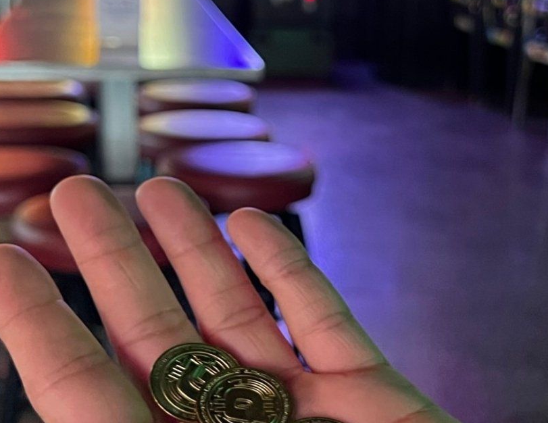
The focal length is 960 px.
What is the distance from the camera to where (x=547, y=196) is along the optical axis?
468 cm

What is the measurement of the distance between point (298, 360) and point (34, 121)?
1.93 m

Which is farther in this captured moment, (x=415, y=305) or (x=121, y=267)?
(x=415, y=305)

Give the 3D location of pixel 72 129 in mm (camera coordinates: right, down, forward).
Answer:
(-595, -244, 2855)

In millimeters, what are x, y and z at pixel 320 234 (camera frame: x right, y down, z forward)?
(201, 99, 4131)

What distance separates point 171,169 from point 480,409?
3.59ft

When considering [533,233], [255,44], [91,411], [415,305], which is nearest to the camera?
[91,411]

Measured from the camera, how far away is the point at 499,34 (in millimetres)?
6452

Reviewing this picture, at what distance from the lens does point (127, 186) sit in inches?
116

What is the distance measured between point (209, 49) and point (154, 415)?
1.86 m

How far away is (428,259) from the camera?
12.7ft

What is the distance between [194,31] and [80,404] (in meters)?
2.36

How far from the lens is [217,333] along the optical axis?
1.17m

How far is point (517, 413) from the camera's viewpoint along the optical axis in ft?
8.75

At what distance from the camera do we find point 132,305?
44.5 inches

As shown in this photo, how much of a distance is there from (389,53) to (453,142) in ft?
6.72

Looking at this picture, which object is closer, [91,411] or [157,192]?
[91,411]

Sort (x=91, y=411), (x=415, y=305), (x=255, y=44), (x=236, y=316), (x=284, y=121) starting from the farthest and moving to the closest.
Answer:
(x=255, y=44) > (x=284, y=121) > (x=415, y=305) > (x=236, y=316) > (x=91, y=411)

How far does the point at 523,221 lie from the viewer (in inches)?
169

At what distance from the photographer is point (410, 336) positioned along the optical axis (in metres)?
3.17

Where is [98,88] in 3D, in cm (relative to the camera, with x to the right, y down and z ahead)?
(-65, -46, 358)

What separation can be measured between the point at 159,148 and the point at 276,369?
1626mm

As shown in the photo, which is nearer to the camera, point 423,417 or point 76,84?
point 423,417
